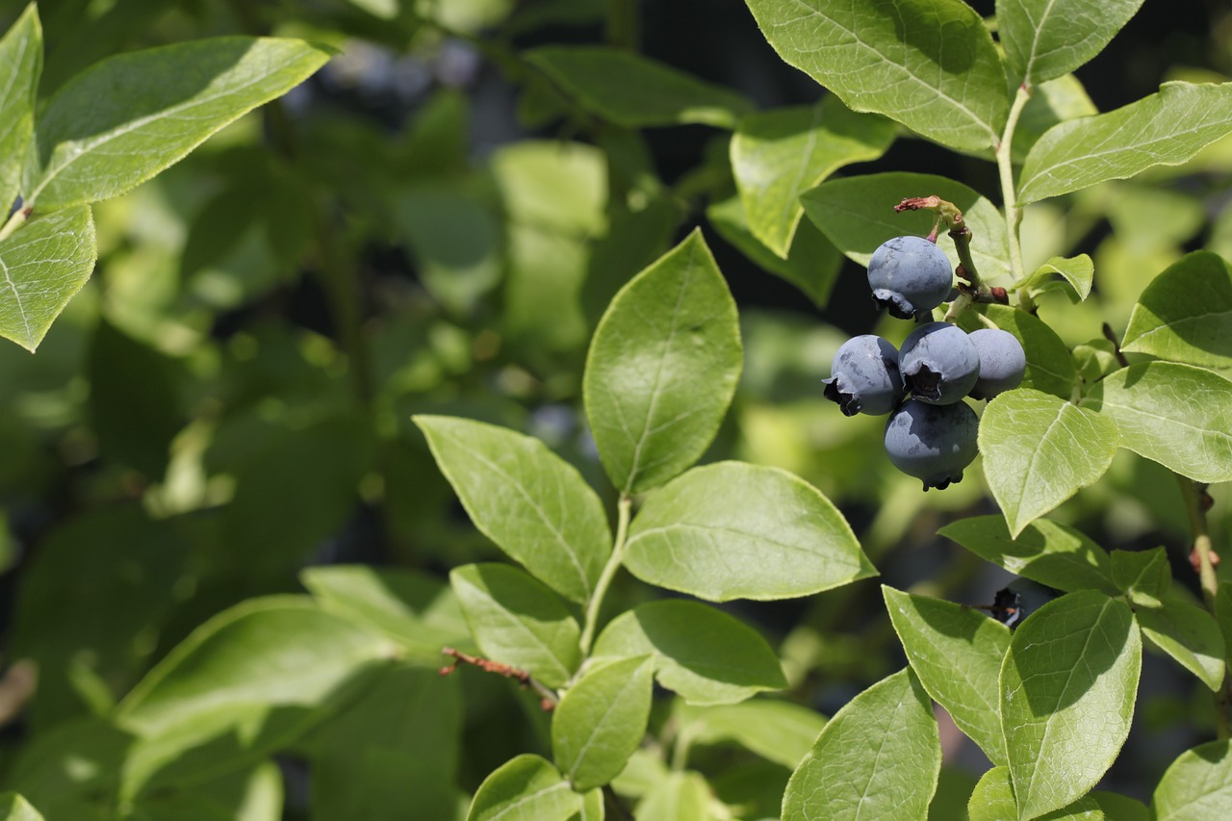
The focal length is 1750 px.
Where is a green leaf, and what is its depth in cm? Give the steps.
Location: (154, 111)
Opposite edges: (23, 178), (324, 47)
Apparent size = √((324 − 23)² + (178 − 47)²) = 328 px
Real size ≈ 5.2 cm
Depth = focal length × real size / apparent size = 1750 × 5.2 / 328 = 27.7 cm
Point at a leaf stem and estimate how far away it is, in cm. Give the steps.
Location: (606, 574)
Opposite edges: (583, 656), (629, 497)
Apparent size = √((629 − 583)² + (656 − 497)²) = 166 px
Real size ≈ 2.7 cm
Depth = focal length × real size / apparent size = 1750 × 2.7 / 166 = 28.5 cm
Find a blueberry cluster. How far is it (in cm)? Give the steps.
Location: (923, 368)
Opposite edges: (903, 237), (940, 488)
Apparent size = √((940 − 903)² + (488 − 237)²) = 254 px
Real size ≈ 3.5 cm
Depth = focal length × real size / apparent size = 1750 × 3.5 / 254 = 24.1 cm
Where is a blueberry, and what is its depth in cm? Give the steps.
Location: (932, 442)
Opposite edges: (885, 438), (975, 444)
Apparent size = √((975 − 885)² + (444 − 438)²) = 90 px
Real size ≈ 1.2 cm
Depth = focal length × real size / apparent size = 1750 × 1.2 / 90 = 23.3 cm
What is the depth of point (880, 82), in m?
0.258
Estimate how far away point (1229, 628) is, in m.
0.256
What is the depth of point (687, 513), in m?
0.274
